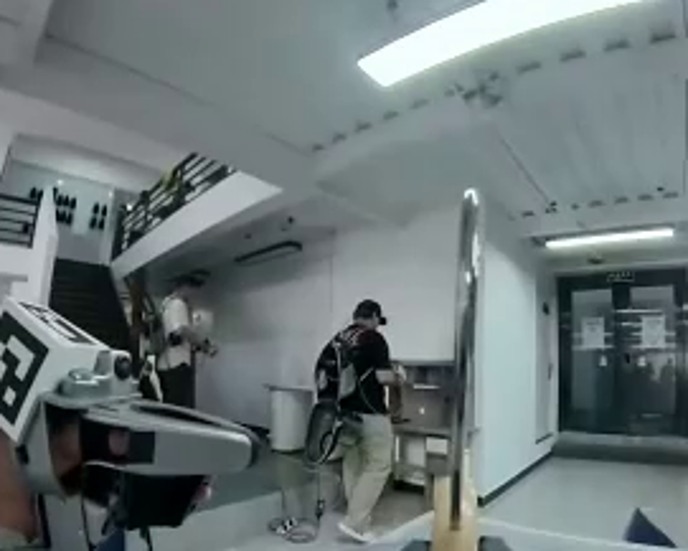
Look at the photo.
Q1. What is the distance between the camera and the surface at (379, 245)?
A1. 416.6 cm

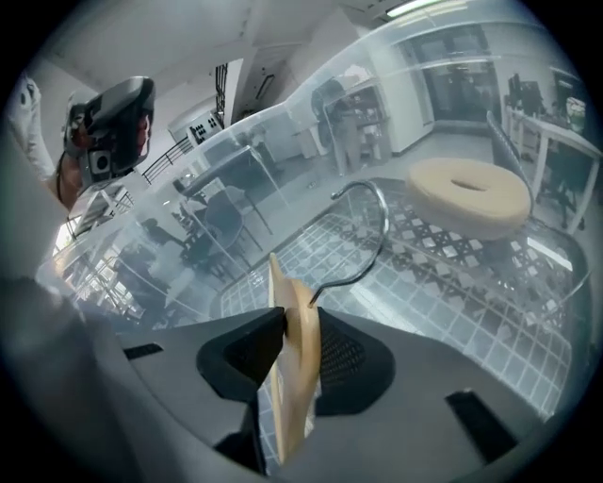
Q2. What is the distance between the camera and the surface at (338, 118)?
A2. 28.0 cm

